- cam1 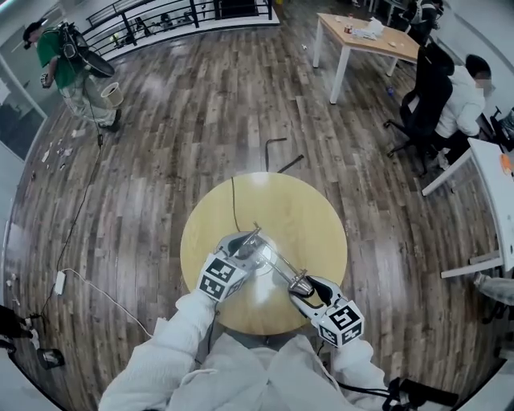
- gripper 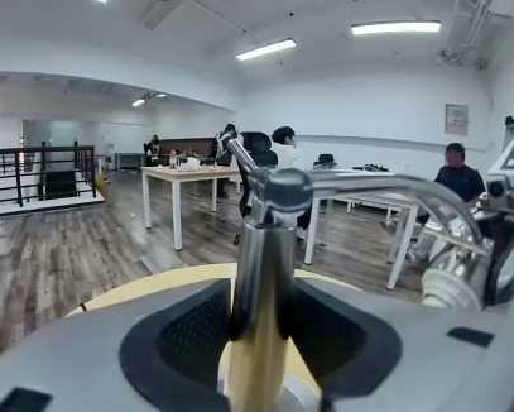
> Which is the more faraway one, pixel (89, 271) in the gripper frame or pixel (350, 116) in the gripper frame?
pixel (350, 116) in the gripper frame
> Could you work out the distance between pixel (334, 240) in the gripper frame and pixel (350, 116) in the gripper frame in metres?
around 2.78 m
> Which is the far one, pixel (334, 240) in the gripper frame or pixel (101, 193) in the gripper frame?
pixel (101, 193) in the gripper frame
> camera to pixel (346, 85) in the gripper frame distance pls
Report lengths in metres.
around 3.36 m
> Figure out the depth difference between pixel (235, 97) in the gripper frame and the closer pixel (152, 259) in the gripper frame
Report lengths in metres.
around 3.06 m
